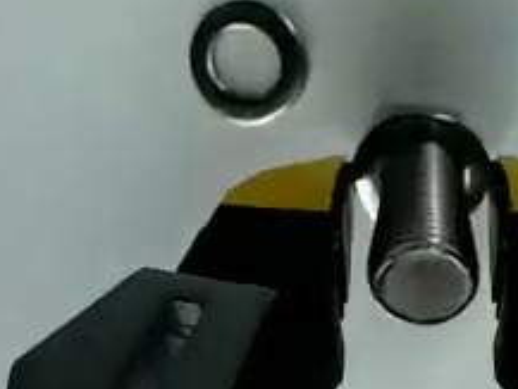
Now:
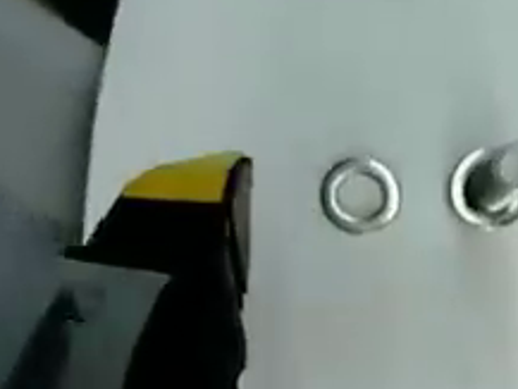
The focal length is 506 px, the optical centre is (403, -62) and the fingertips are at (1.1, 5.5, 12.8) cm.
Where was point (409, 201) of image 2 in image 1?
[308, 98]
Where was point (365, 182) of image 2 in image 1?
[267, 47]
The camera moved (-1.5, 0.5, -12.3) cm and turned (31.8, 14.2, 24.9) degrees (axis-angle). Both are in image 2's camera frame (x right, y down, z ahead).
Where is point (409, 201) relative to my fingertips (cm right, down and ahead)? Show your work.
Same point in image 1: (308, 98)
Lens distortion: large, but it has little effect on this depth
Corrected for the turn = (308, 98) rotated by (-31.8, -14.2, -24.9) degrees = (296, 643)
Disparity in y = 643 − 201 = 442 px
Pixels from centre = 643 − (-62) = 705 px
Depth = (focal length × move down − pixels from centre × move ahead) ÷ disparity = (506 × 0.5 − 705 × (-12.3)) ÷ 442 = (253 − (-8671.5)) ÷ 442 = 8924.5 ÷ 442 = 20.2 cm
Right of the camera ≈ 0.2 cm
Down from the camera ≈ 11.7 cm
Offset = (right, down, depth) − fingertips = (0.2, 11.7, 20.2) − (1.1, 5.5, 12.8) = (-0.9, 6.2, 7.4) cm
If I closed now, would that point be between the fingertips? no
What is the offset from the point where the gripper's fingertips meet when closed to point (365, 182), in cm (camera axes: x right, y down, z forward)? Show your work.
Same point in image 1: (267, 47)
Lens distortion: large, but it has little effect on this depth
Corrected for the turn = (267, 47) rotated by (-31.8, -14.2, -24.9) degrees = (205, 583)
Disparity in y = 583 − 182 = 401 px
Pixels from centre = 583 − (-62) = 645 px
Depth = (focal length × move down − pixels from centre × move ahead) ÷ disparity = (506 × 0.5 − 645 × (-12.3)) ÷ 401 = (253 − (-7933.5)) ÷ 401 = 8186.5 ÷ 401 = 20.4 cm
Right of the camera ≈ -1.7 cm
Down from the camera ≈ 10.8 cm
Offset = (right, down, depth) − fingertips = (-1.7, 10.8, 20.4) − (1.1, 5.5, 12.8) = (-2.8, 5.3, 7.6) cm
If I closed now, would that point be between the fingertips? no
